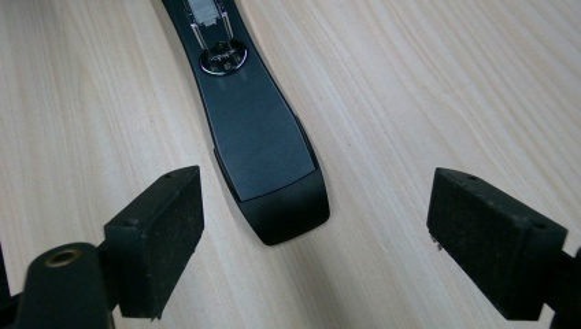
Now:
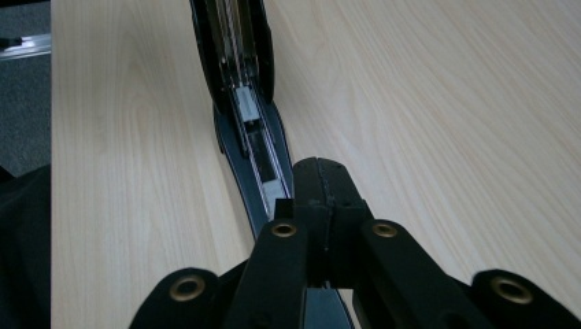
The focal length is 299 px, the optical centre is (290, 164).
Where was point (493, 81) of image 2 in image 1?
out of view
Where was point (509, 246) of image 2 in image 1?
[491, 44]
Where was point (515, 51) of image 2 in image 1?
out of view
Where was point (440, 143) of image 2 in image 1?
out of view
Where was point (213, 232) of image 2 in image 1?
[148, 67]
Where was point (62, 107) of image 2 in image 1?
out of view
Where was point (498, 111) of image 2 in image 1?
out of view
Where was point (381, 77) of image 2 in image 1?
out of view
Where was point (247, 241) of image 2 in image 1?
[187, 72]
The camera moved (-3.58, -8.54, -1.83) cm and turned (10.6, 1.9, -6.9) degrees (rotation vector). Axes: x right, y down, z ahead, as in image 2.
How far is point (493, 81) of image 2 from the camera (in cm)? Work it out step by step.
Same point in image 1: out of view, so can't triangulate
Depth ≈ 28.9 cm
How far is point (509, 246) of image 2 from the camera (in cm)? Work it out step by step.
Same point in image 1: (491, 44)
Lens distortion: small
With the camera's turn undone = (491, 44) rotated by (-10.6, -1.9, 6.9) degrees = (477, 128)
Shift in y = 128 − 246 = -118 px
Pixels from centre = 128 − 164 = -36 px
Depth = (focal length × move down − pixels from centre × move ahead) ÷ shift = (299 × (-8.54) − (-36) × (-1.83)) ÷ (-118) = (-2553.46 − 65.88) ÷ (-118) = -2619.34 ÷ (-118) = 22.2 cm
